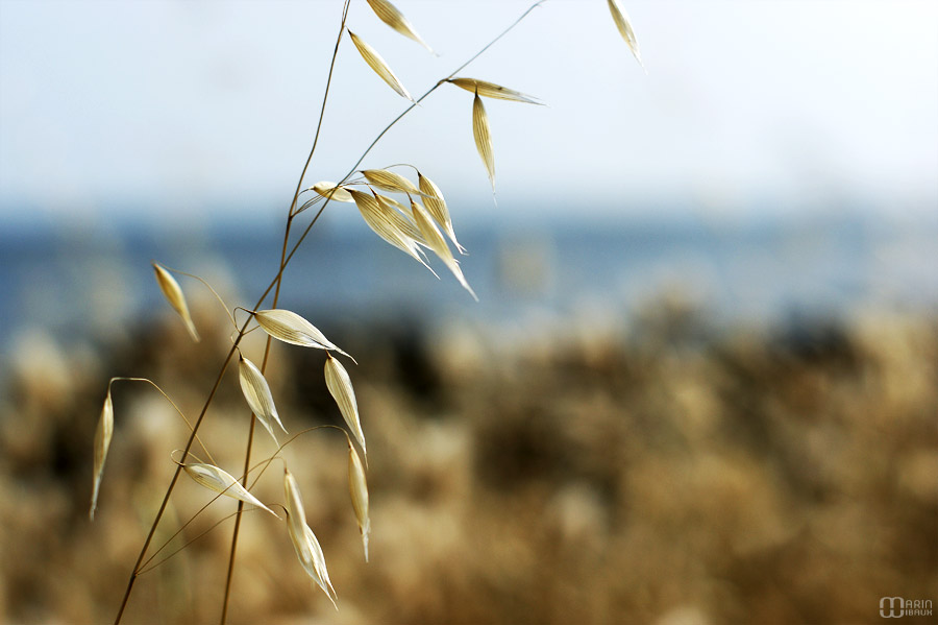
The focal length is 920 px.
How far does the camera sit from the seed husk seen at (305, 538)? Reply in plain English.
From the viewpoint of this photo, the seed husk seen at (305, 538) is 19.1 cm away.

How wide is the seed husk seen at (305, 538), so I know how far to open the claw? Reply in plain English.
Side to side, the width of the seed husk seen at (305, 538) is about 0.5 cm.

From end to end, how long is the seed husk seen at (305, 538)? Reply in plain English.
Lengthwise, the seed husk seen at (305, 538) comes in at around 3.1 cm.

